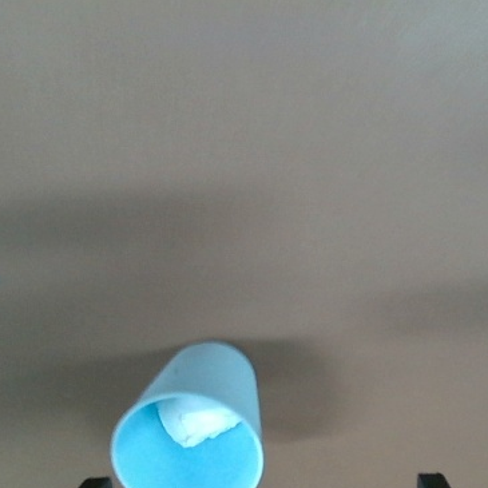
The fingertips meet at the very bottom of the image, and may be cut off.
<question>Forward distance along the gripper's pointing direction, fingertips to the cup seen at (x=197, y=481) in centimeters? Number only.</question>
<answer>11</answer>
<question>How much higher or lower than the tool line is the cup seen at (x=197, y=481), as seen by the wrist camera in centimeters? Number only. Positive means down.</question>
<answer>5</answer>
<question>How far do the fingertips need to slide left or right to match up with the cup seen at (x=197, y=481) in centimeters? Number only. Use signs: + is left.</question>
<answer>4</answer>
